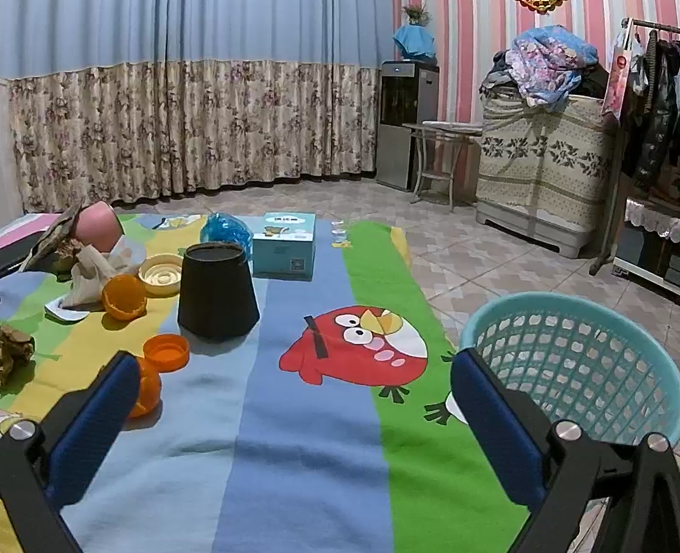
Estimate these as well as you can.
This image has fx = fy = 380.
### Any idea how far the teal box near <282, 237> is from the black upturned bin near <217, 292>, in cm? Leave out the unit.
14.2

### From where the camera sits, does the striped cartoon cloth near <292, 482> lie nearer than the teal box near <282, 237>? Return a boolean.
true

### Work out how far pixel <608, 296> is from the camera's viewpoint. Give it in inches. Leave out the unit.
56.7

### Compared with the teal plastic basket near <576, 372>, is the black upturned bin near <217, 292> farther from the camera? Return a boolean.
false

